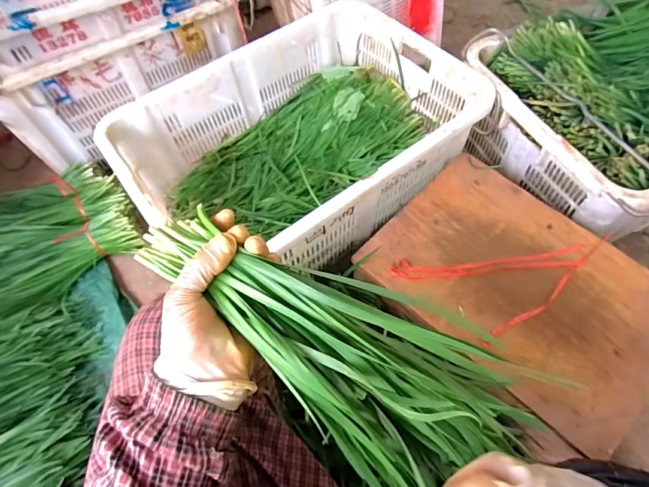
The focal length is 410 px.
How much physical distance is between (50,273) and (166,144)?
1.337 feet

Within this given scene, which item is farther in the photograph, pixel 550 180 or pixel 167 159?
pixel 167 159

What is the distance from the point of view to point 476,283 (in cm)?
66.6

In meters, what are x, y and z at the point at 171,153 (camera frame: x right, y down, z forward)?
(-0.338, -0.201, 0.911)

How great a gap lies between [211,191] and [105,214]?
0.283 metres

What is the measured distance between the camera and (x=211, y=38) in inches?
40.22

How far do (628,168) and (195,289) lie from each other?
0.729m

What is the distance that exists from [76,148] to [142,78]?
0.249 meters

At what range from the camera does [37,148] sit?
1.008 meters

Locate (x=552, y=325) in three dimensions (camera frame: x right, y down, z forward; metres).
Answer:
(0.352, 0.126, 0.630)

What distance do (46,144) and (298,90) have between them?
24.83 inches

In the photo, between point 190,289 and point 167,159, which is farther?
point 167,159

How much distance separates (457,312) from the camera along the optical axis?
64.1 cm

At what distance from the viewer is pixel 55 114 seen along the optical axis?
0.958 m

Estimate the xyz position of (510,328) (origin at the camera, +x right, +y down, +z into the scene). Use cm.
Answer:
(28.7, 13.0, 62.7)

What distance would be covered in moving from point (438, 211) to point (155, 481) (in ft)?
1.940

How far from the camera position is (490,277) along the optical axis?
0.669m

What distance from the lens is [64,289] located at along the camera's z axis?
95.6cm

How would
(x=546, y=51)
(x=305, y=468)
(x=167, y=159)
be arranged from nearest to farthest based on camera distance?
(x=305, y=468) < (x=546, y=51) < (x=167, y=159)

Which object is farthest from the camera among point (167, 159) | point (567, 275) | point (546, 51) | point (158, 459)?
point (167, 159)

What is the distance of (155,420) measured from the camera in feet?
0.943

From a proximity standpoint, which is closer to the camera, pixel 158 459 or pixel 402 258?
pixel 158 459

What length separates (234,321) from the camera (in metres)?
0.320
